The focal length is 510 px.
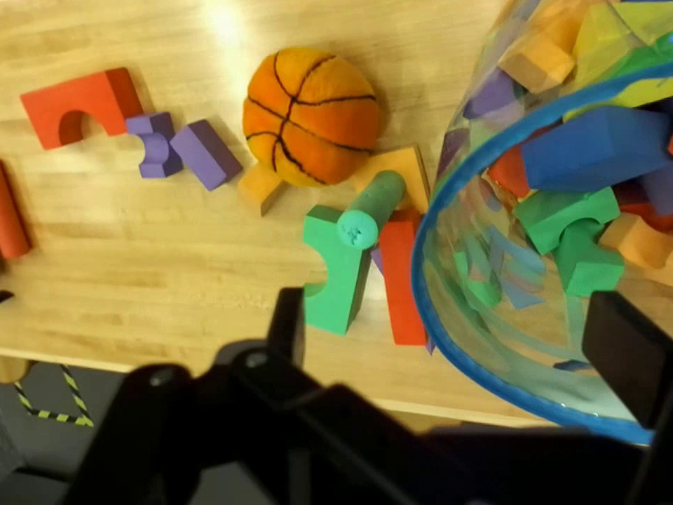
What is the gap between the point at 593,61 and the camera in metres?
0.329

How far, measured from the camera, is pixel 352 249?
584 millimetres

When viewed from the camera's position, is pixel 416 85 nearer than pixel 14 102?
Yes

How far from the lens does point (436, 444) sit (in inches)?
3.23

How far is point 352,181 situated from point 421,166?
0.081 meters

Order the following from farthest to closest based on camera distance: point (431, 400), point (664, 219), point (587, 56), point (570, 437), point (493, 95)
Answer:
point (431, 400)
point (664, 219)
point (493, 95)
point (587, 56)
point (570, 437)

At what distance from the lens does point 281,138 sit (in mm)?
482

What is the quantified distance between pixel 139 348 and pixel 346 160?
54.8 centimetres

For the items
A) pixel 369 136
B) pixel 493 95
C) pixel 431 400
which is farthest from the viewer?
pixel 431 400

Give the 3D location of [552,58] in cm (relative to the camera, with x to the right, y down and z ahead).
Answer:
(14.6, -13.1, 34.4)

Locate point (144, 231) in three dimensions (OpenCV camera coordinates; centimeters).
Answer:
(-27.3, -2.9, 74.3)

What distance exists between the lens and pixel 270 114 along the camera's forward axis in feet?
1.577

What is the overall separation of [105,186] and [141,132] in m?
0.148

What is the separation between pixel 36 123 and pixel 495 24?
0.573 metres

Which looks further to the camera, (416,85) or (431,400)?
(431,400)

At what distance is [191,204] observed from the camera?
692 millimetres

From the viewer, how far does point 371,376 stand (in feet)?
2.345

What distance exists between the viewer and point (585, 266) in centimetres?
41.5

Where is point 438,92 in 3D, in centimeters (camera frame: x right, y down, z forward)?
(10.4, -16.3, 52.0)

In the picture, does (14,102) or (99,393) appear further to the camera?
(99,393)

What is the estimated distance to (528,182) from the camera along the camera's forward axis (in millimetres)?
397

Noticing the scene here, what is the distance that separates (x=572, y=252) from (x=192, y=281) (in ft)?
1.711

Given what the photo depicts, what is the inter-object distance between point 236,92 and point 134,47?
0.138 metres
